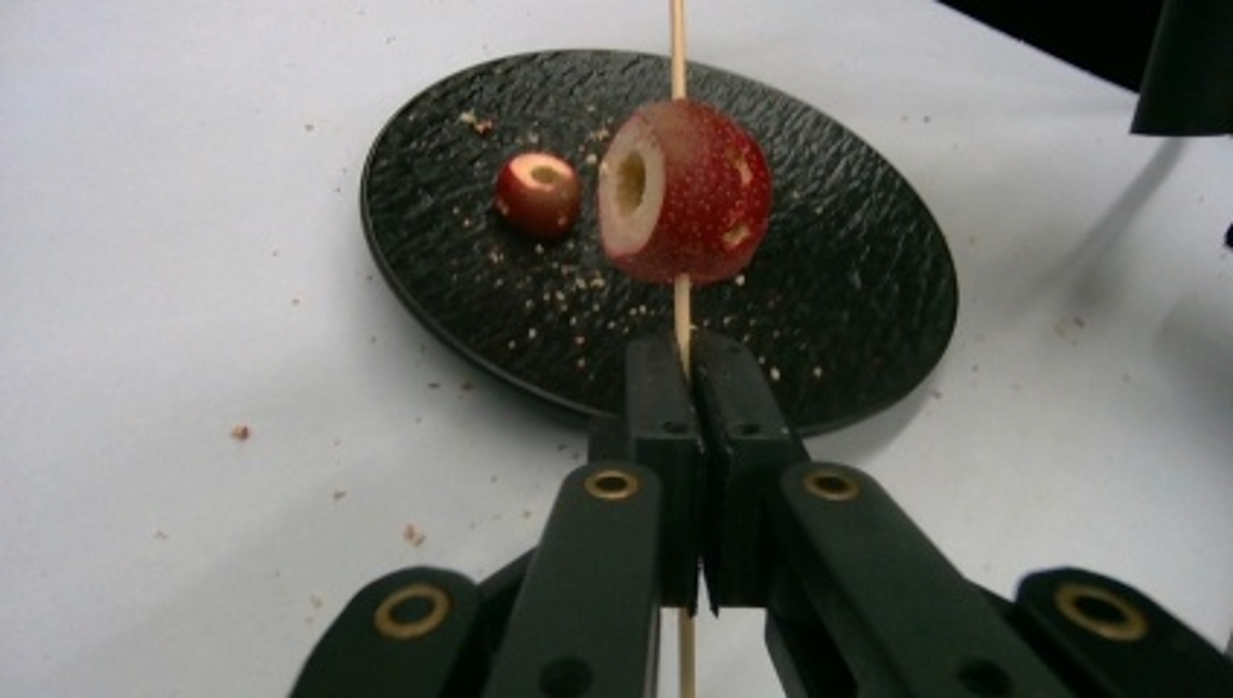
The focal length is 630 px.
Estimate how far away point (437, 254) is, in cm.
19.2
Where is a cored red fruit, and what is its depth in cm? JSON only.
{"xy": [681, 167], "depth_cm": 7.9}
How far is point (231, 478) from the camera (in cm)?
15.6
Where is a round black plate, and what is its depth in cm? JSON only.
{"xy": [841, 303], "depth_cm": 21.7}
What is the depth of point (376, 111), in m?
0.266
